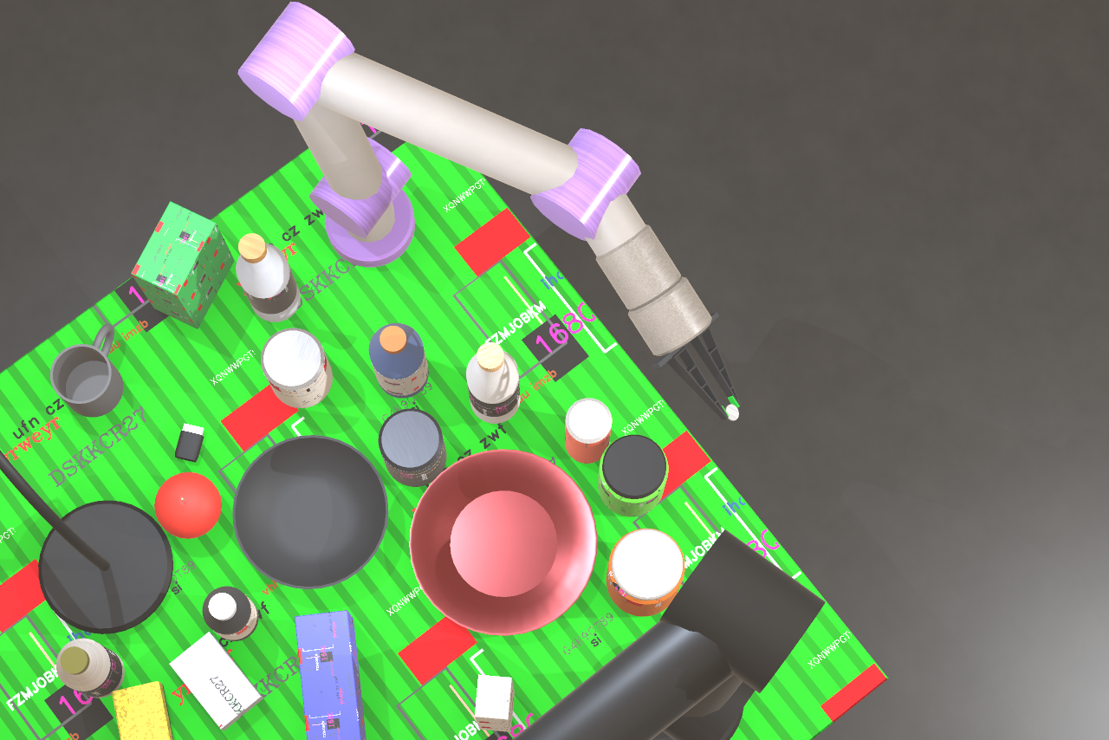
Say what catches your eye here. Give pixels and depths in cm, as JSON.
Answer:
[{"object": "bottle", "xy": [267, 279], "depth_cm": 266.7}, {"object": "box", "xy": [183, 265], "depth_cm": 266.7}]

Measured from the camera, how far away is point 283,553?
9.030ft

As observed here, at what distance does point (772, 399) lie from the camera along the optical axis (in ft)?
11.27

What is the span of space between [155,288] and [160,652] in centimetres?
42.7

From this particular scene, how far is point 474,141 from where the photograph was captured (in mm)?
2407

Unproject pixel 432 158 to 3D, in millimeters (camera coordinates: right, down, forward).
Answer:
(-149, -260, 2868)

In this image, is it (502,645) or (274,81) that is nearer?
(274,81)

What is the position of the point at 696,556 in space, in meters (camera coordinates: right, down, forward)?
(0.167, 0.220, 2.761)

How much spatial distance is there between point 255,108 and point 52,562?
101.4 centimetres

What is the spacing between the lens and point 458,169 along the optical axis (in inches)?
112.80

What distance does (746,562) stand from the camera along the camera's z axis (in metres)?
2.23

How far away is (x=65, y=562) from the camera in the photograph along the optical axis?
273.9 centimetres

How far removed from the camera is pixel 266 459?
2.75 metres

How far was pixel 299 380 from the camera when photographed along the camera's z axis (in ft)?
8.84

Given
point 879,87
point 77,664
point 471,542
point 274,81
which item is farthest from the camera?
point 879,87

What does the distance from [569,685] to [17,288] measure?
1204 mm

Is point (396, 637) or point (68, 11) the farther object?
point (68, 11)

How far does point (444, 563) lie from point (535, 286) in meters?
0.35
